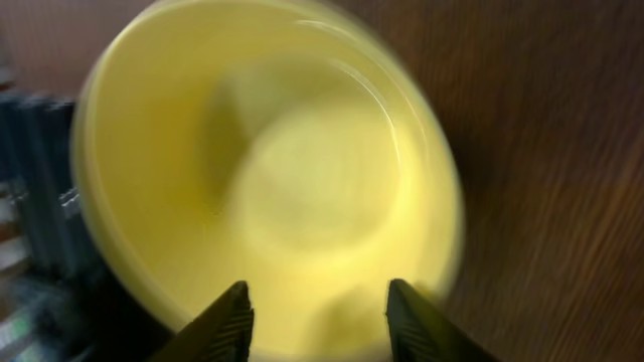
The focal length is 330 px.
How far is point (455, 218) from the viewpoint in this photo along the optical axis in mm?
128

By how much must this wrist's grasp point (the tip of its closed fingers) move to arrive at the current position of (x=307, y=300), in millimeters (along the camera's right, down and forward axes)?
(-5, 16, 43)

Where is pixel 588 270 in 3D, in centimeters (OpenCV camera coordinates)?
(10.0, 3.4, 12.1)

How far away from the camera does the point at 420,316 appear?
0.070 meters

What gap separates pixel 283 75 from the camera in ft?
0.415

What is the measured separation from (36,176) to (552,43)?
0.239 metres

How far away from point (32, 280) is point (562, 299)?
0.897 feet

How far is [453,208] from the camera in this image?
4.99 inches

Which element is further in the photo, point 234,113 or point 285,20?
point 234,113

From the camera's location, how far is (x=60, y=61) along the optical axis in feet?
0.530

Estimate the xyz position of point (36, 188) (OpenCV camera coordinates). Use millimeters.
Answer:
(-154, 4, 174)

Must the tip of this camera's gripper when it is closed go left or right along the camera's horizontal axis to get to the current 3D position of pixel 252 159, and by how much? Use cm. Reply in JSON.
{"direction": "left", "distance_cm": 3.0}

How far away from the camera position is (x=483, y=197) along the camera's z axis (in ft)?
0.407

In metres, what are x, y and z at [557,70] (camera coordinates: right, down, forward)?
(0.076, -0.036, 0.104)

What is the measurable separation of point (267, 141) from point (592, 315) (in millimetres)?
147

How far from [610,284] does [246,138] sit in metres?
0.153

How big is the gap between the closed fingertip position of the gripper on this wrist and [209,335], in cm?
3.8

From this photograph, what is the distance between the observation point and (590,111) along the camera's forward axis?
0.105 metres

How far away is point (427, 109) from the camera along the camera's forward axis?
4.66 inches

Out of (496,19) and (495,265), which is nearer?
(496,19)

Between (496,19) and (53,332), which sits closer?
(496,19)

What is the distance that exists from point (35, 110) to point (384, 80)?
169mm

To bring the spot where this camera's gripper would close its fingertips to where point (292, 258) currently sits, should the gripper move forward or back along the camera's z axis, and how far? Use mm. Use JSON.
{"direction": "forward", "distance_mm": 50}

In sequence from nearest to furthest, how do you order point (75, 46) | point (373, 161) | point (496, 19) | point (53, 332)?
point (496, 19)
point (373, 161)
point (75, 46)
point (53, 332)

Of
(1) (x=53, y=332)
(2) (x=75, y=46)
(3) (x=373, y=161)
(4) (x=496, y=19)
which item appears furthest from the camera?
(1) (x=53, y=332)

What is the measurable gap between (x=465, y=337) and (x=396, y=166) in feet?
0.245

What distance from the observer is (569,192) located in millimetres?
115
